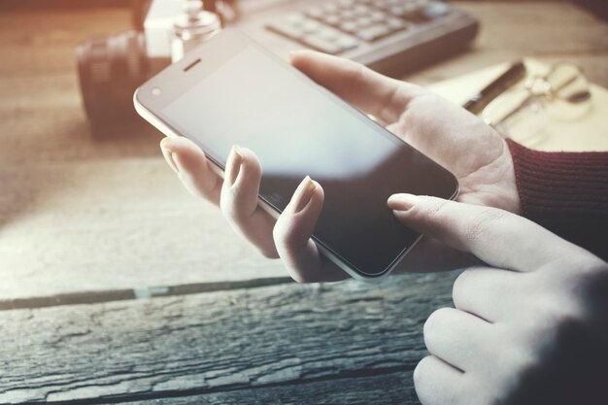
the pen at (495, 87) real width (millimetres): 12
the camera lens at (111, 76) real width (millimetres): 53
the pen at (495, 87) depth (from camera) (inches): 29
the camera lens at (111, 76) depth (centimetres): 70
